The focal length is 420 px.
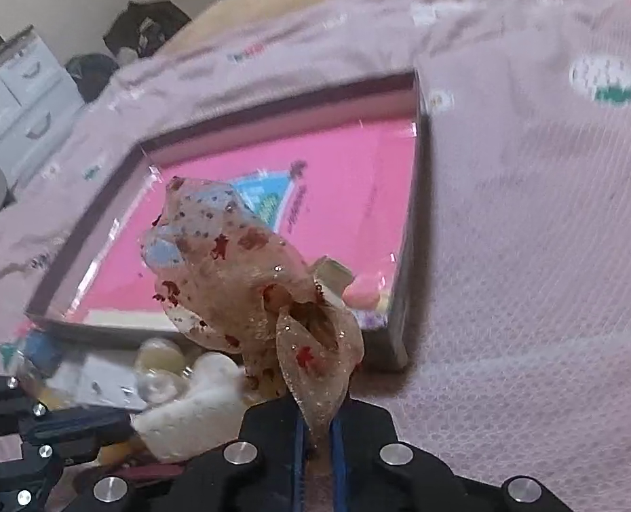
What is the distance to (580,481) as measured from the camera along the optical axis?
0.376 ft

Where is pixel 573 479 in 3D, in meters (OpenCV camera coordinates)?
(0.096, 0.082, 0.116)

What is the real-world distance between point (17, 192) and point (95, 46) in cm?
118.0

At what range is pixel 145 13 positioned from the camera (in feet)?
6.420

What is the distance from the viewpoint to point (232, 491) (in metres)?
0.068

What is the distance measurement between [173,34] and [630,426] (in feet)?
8.048

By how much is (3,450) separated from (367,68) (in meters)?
0.480

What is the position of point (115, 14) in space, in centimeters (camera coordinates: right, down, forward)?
(-119.7, -146.3, 199.1)

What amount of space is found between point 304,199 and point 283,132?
0.104 meters

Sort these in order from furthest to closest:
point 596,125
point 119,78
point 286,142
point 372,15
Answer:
point 119,78
point 372,15
point 286,142
point 596,125

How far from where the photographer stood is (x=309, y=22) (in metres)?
0.551

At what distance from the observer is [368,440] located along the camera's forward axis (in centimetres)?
8.3

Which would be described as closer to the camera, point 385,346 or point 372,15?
point 385,346

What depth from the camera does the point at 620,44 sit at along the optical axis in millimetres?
258

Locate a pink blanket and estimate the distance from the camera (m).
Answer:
(591,229), 0.182 m

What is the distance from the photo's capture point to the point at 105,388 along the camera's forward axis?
0.767ft

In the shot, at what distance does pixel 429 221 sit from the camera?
0.236 m

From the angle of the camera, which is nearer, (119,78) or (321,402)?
(321,402)
